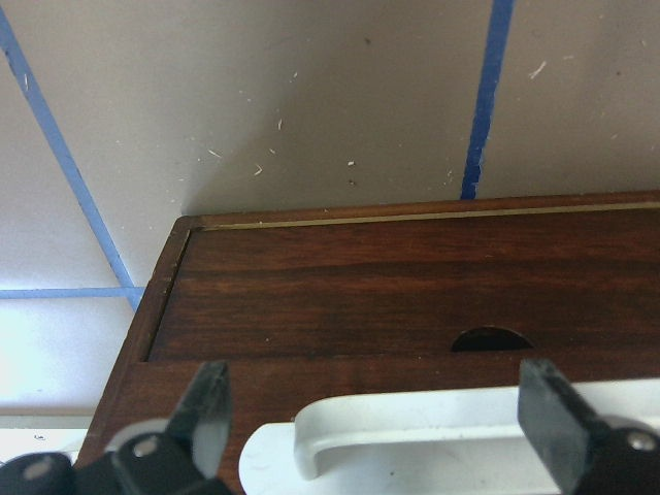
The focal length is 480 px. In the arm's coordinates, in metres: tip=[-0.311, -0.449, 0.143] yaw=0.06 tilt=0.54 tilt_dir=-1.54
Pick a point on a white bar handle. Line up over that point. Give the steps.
White bar handle: pixel (433, 437)
Where the gripper would land: (366, 137)
Error right in the image ~ 0.021 m
Error up in the image ~ -0.026 m
Image right, in the arm's axes = (cos(yaw), sin(yaw)) = (cos(0.06), sin(0.06)) = (0.998, 0.060)
Image up, in the arm's axes = (-sin(yaw), cos(yaw)) = (-0.060, 0.998)
Move = error right * image right + error up * image up = 0.021 * (0.998, 0.060) + (-0.026) * (-0.060, 0.998) = (0.023, -0.025) m
Target = tip + move = (-0.311, -0.449) + (0.023, -0.025) = (-0.288, -0.474) m
Distance to move = sqrt(0.023**2 + (-0.025)**2) = 0.034 m
Lined up to begin with (within 0.02 m)? 0.034 >= 0.02, so no
